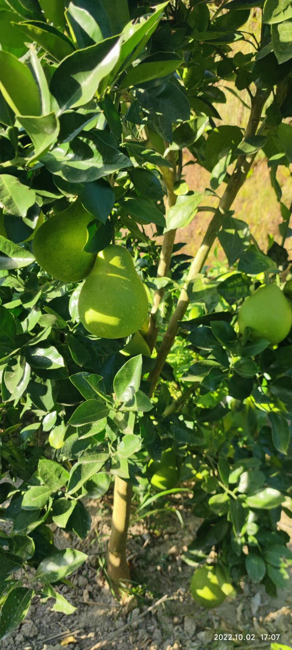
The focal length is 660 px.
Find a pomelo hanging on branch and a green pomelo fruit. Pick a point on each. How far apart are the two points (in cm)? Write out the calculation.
Pomelo hanging on branch: pixel (65, 244), depth ≈ 110.5 cm
Green pomelo fruit: pixel (113, 295), depth ≈ 117.9 cm
Difference across the image ≈ 11.3 cm
Depth difference = 117.9 - 110.5 = 7.4 cm
Total distance = √(difference across the image² + depth difference²) = √(11.3² + 7.4²) = 13.5 cm
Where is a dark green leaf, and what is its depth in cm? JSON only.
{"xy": [84, 73], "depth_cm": 80.7}
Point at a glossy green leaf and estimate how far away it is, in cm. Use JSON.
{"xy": [86, 158], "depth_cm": 88.3}
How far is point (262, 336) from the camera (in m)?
1.540
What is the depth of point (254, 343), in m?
1.518
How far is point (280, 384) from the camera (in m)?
1.565
